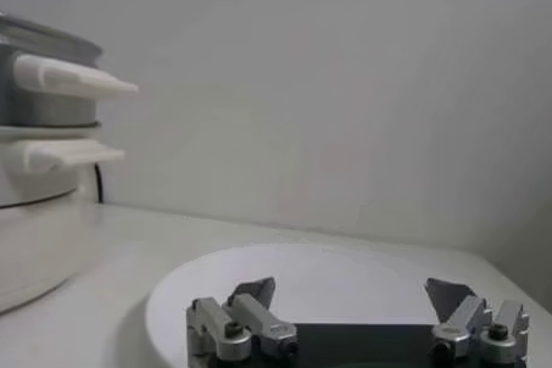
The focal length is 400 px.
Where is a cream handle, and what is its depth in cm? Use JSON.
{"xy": [45, 76], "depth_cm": 27.8}
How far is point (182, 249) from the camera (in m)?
0.502
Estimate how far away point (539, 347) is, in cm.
38.4
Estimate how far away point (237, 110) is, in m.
0.628
